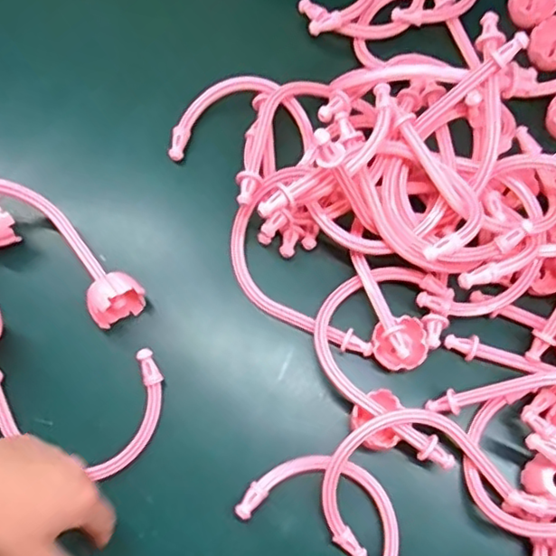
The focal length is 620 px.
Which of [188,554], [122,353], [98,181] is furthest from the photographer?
[98,181]

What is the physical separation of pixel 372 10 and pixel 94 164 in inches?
13.08

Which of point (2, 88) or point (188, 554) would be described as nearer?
point (188, 554)

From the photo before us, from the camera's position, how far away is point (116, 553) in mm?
527

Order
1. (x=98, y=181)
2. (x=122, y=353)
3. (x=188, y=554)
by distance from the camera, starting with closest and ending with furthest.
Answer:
(x=188, y=554), (x=122, y=353), (x=98, y=181)

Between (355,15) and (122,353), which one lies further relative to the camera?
(355,15)

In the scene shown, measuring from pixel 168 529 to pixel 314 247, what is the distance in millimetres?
288

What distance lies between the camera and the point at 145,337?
58.2 centimetres

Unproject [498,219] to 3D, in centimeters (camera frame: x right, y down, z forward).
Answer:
(18.9, -5.0, 52.5)

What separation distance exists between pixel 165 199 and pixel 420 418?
324 mm

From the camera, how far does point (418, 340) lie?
546 millimetres

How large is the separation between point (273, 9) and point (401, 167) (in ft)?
0.82

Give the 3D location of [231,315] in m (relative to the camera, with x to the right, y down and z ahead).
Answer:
(-0.044, 0.036, 0.590)

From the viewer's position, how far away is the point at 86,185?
0.63 metres

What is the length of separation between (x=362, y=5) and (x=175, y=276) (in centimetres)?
33.8

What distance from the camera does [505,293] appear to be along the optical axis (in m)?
0.55

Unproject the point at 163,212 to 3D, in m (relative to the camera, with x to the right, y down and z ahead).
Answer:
(-0.113, -0.063, 0.623)

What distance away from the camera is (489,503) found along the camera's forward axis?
0.51 metres

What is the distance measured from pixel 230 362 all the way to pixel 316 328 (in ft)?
0.30

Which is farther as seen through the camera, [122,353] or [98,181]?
[98,181]

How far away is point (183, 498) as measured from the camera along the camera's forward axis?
0.54 metres

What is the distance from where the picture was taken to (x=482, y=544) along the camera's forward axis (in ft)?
1.73

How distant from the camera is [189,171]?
24.72 inches
